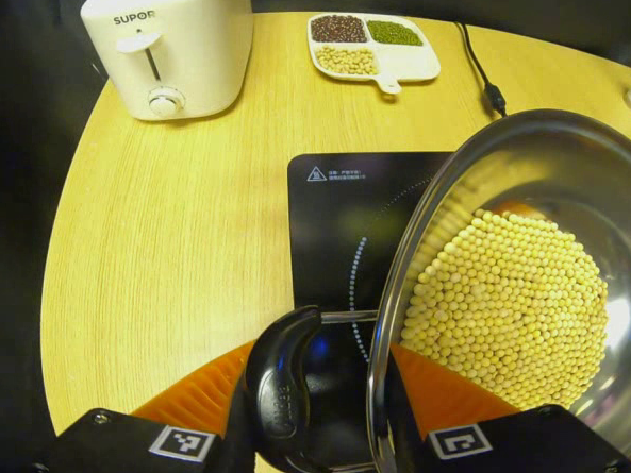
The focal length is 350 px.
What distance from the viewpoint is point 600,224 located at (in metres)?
0.188

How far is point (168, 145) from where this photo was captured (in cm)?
28.4

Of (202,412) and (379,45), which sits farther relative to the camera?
(379,45)

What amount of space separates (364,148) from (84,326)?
30.2 cm

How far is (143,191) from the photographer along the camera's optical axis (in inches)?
10.41

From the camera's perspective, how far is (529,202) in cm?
19.8

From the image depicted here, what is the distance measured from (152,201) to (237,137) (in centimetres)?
10.1

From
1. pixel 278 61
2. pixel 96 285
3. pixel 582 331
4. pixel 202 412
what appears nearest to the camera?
pixel 202 412

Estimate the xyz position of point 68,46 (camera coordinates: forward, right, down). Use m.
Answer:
(0.337, -0.389, -0.317)

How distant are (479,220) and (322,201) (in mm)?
103

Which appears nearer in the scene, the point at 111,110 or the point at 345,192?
the point at 345,192

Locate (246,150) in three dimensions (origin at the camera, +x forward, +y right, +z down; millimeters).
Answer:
(288, -62, -86)

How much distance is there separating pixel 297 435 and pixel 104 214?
253 millimetres

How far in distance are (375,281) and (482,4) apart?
0.491 m

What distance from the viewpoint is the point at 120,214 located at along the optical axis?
255 mm

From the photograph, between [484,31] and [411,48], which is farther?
[484,31]

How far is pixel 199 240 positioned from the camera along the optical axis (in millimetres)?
254

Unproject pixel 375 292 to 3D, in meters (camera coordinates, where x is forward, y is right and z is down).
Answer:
(0.205, 0.036, 0.040)

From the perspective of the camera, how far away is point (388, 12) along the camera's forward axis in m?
0.388

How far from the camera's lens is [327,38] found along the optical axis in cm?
33.6

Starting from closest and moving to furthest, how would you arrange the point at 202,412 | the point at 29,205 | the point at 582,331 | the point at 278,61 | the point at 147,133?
the point at 202,412, the point at 582,331, the point at 147,133, the point at 278,61, the point at 29,205

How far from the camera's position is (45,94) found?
1.170 ft

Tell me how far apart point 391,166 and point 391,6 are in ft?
1.159
